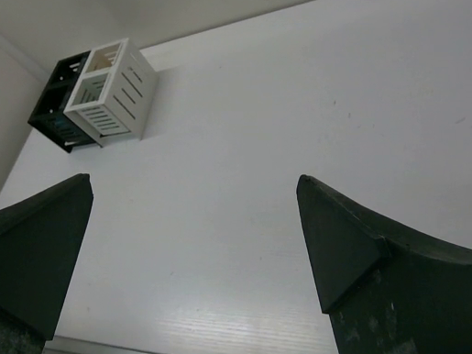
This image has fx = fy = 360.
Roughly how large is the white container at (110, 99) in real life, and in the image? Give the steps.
True size ~ 22.1 cm
Edge pixels: (95, 139), (137, 49)
Size in pixels = sqrt((137 - 95)**2 + (139 - 49)**2) = 99 px
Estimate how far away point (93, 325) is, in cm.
56.9
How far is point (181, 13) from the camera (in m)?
0.87
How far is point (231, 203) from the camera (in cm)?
58.4
